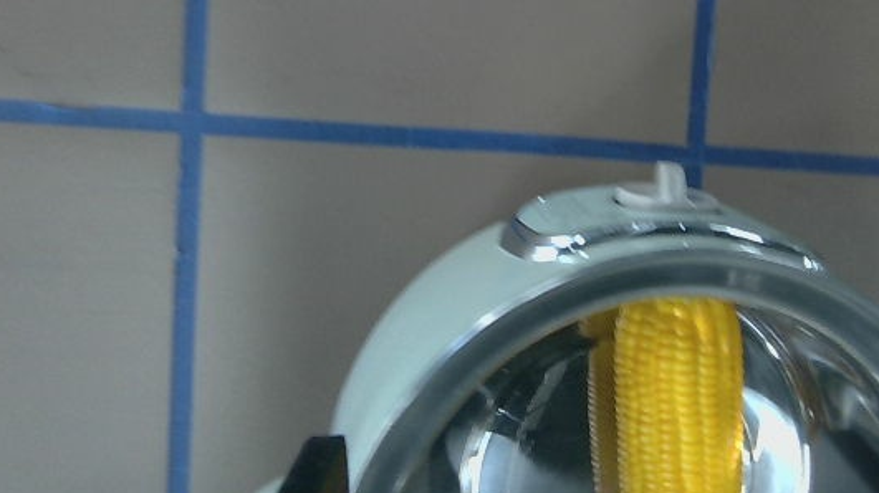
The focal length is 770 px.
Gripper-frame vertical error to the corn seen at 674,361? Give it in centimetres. 2.8 cm down
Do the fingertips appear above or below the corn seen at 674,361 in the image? below
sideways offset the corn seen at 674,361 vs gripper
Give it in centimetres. 4.8 cm right
